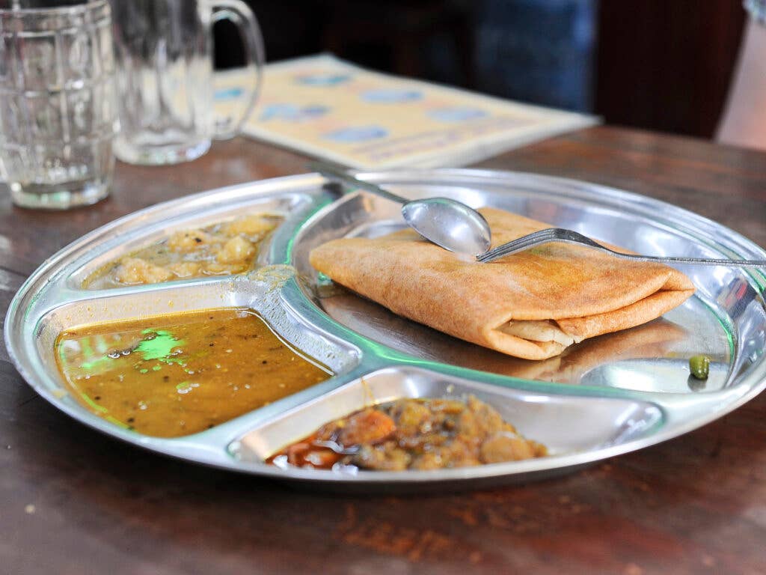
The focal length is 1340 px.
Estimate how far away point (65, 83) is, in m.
0.69
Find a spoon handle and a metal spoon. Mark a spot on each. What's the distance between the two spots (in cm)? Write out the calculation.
Spoon handle: at (353, 180), depth: about 66.8 cm
Metal spoon: at (429, 215), depth: about 59.9 cm
Difference across the image: about 4.1 cm
Depth difference = 66.8 - 59.9 = 6.9 cm
Straight-line distance = sqrt(difference across the image^2 + depth difference^2) = sqrt(4.1^2 + 6.9^2) = 8.0 cm
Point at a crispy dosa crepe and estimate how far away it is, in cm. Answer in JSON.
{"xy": [506, 287], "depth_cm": 53.6}
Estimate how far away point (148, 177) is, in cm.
76.5
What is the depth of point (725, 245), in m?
0.60
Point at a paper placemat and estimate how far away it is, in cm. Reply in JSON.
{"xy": [384, 116], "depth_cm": 88.3}
